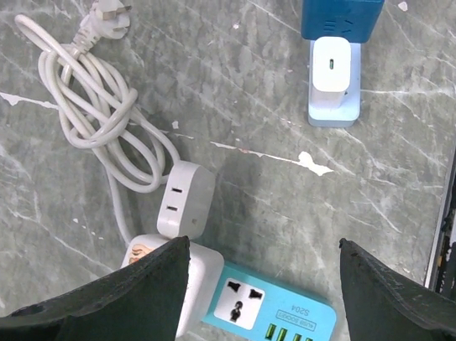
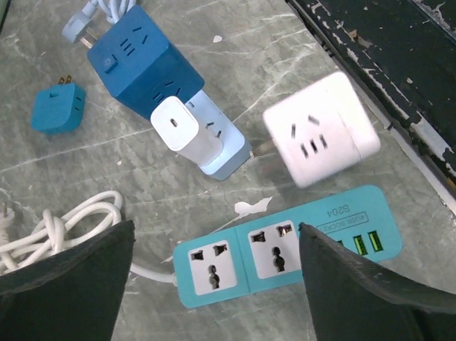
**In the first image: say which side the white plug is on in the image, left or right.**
right

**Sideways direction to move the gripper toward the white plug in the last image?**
right

